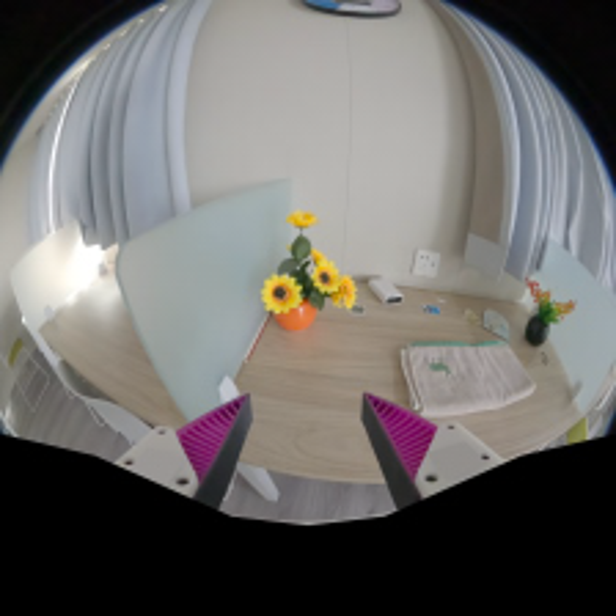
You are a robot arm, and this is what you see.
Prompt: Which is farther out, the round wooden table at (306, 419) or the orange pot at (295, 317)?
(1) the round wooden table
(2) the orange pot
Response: 2

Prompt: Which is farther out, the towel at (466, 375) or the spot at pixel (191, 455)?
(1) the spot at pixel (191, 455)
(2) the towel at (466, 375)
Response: 2

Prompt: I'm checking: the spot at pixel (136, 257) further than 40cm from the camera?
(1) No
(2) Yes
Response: 1

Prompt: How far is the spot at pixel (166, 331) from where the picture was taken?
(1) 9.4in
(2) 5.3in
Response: 1

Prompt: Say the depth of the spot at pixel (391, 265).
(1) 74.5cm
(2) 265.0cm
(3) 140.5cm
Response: 1

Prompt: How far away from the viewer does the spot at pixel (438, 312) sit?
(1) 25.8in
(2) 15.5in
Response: 1

